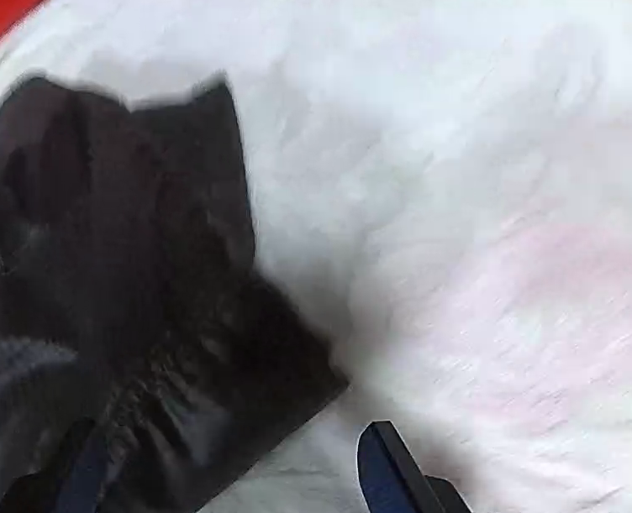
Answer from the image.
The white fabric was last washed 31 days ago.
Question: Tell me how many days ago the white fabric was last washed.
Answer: 31 days

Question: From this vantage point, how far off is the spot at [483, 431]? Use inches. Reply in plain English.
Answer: The picture puts the spot at [483, 431] at a depth of 6 in.

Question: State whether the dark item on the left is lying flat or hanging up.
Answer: lying flat

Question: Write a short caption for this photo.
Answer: Dark, shiny item on white fabric

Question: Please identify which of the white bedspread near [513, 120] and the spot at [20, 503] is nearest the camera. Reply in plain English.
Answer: Of the two, the white bedspread near [513, 120] and the spot at [20, 503], the one nearest the camera is the spot at [20, 503].

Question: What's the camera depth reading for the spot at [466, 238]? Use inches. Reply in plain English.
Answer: In camera coordinates, the spot at [466, 238] has a depth of 6 in.

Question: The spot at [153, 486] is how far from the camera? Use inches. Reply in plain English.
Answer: The range from the camera to the spot at [153, 486] is 6 in.

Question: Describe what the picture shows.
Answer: A dark, shiny, wrinkled item lies on white fabric with faint pink markings, with the dark tips of a gripper at the bottom edge and a bit of red in the top left corner.

